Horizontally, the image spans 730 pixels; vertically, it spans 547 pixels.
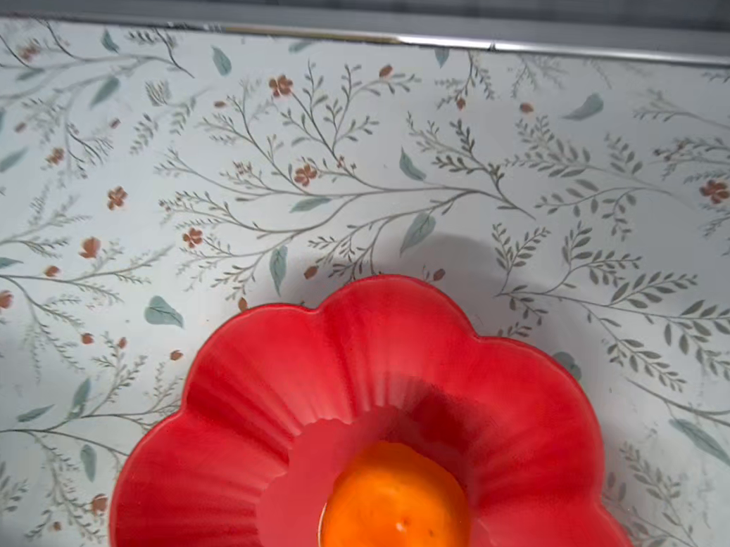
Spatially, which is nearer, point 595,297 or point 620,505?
point 620,505

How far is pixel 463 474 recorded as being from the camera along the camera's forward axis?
10.02 inches

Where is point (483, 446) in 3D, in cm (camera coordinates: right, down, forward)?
(6.5, 9.0, 25.0)

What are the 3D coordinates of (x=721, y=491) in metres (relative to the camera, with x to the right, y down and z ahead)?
(0.186, 0.107, 0.232)

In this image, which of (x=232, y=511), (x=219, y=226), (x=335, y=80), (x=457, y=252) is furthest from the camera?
(x=335, y=80)

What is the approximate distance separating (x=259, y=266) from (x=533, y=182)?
188 millimetres

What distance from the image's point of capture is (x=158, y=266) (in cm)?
34.1

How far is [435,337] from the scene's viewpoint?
0.246m

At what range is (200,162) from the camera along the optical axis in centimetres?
36.4

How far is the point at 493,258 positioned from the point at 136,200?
0.857ft

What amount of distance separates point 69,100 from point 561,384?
1.390ft

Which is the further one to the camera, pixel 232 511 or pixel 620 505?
pixel 232 511

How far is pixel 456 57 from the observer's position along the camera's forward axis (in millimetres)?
351

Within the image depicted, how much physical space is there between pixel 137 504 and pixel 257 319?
4.31 inches

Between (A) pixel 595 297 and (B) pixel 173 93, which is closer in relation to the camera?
(A) pixel 595 297

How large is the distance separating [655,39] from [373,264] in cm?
24.5

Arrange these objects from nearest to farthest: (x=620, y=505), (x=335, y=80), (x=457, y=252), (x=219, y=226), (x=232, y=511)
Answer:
(x=620, y=505)
(x=232, y=511)
(x=457, y=252)
(x=219, y=226)
(x=335, y=80)

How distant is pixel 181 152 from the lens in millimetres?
370

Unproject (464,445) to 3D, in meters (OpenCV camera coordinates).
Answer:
(0.056, 0.091, 0.257)

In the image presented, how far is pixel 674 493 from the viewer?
0.772 feet

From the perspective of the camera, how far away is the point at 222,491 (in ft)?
0.866

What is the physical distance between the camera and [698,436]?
0.242 meters

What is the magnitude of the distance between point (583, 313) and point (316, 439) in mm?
174
